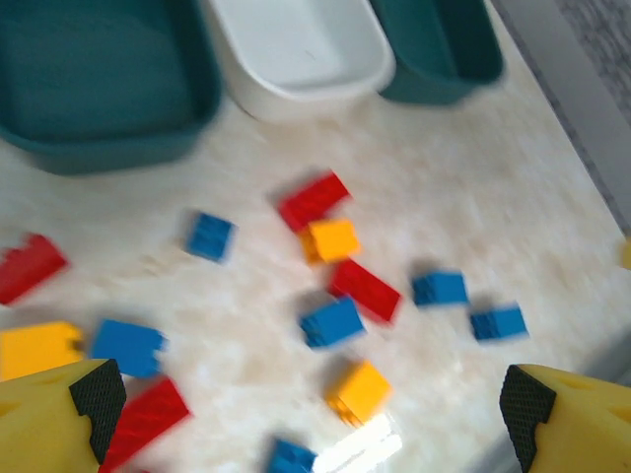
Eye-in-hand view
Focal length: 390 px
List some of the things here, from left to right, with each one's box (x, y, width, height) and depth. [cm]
- dark green plastic bin: [0, 0, 222, 174], 32.8 cm
- yellow toy brick: [0, 321, 83, 59], 23.5 cm
- red toy brick: [0, 234, 68, 70], 25.0 cm
- blue toy brick: [90, 319, 75, 59], 25.7 cm
- red toy brick: [99, 378, 91, 95], 25.6 cm
- blue toy brick: [185, 213, 50, 49], 31.0 cm
- white plastic bin: [210, 0, 184, 122], 41.2 cm
- red toy brick: [278, 171, 72, 62], 35.1 cm
- yellow toy brick: [299, 220, 62, 44], 33.5 cm
- blue toy brick: [300, 298, 65, 50], 31.5 cm
- yellow toy brick: [325, 361, 66, 66], 30.6 cm
- red toy brick: [328, 259, 73, 65], 34.8 cm
- dark green plastic bin: [372, 0, 132, 105], 51.6 cm
- blue toy brick: [412, 271, 56, 35], 36.2 cm
- blue toy brick: [470, 305, 57, 36], 37.8 cm
- yellow toy brick: [621, 237, 10, 33], 25.3 cm

